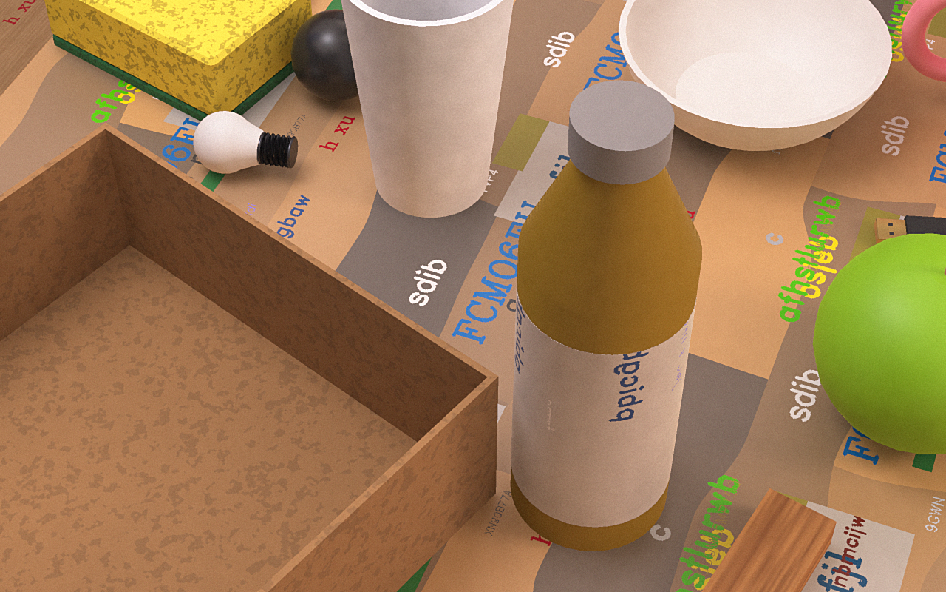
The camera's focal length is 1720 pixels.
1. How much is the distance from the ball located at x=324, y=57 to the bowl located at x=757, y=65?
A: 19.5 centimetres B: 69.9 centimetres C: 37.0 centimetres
A: 19.5 centimetres
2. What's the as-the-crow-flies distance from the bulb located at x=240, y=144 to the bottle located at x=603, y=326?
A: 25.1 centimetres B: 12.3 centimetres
A: 25.1 centimetres
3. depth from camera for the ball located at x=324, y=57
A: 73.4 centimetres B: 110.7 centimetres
A: 73.4 centimetres
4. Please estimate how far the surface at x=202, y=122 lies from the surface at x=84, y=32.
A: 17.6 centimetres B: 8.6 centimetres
B: 8.6 centimetres
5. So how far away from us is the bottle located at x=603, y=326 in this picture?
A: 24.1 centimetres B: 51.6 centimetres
B: 51.6 centimetres
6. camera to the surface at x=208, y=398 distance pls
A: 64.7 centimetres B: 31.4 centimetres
A: 64.7 centimetres
